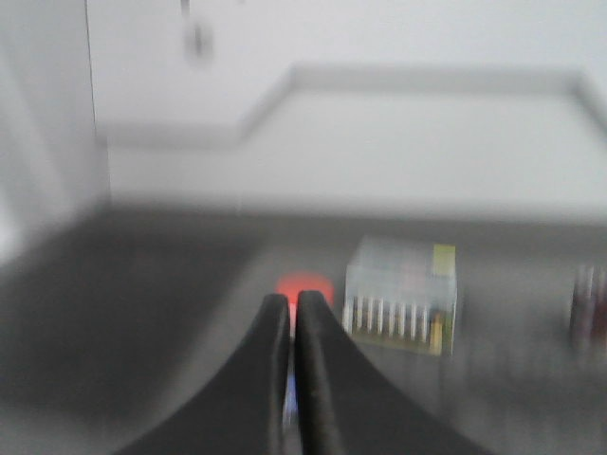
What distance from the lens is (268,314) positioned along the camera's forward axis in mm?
103

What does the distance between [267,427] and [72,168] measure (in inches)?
32.47

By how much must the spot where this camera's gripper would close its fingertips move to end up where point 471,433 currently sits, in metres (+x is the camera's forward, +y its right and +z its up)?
(0.174, 0.111, -0.111)

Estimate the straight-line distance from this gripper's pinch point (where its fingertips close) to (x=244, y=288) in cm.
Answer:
39.9

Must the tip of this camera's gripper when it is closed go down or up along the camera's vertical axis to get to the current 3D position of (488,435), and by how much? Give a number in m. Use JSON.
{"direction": "down", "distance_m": 0.111}

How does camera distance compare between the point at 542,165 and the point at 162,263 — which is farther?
the point at 542,165

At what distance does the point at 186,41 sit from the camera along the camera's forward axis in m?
0.841

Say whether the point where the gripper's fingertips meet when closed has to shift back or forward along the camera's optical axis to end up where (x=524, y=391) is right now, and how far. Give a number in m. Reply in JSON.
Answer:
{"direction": "forward", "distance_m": 0.219}

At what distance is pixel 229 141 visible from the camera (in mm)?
904

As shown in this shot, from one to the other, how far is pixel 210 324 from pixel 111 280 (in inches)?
6.52

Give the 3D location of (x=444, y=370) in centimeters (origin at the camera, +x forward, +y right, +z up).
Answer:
(36.4, 11.7, -12.6)

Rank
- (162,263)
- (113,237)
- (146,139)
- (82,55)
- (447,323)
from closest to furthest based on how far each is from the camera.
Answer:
(447,323)
(162,263)
(113,237)
(82,55)
(146,139)

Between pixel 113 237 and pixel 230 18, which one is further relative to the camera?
pixel 230 18

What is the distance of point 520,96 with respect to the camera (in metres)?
0.875

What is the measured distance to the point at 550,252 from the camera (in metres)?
0.664

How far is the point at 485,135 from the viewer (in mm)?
894

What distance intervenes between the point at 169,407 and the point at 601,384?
313 millimetres

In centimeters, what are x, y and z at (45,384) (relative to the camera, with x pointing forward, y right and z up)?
(33.6, -17.5, -12.6)

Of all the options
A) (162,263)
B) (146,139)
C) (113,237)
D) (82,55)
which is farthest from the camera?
(146,139)

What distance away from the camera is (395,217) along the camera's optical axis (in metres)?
0.845

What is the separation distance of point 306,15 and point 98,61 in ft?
1.256

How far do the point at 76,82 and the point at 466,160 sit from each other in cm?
72.0

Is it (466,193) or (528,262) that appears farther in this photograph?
(466,193)

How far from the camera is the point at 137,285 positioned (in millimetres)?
516

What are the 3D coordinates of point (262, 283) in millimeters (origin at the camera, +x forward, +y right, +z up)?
(529, -34, -87)

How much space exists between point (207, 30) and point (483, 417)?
74.6 centimetres

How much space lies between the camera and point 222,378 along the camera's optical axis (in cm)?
7.9
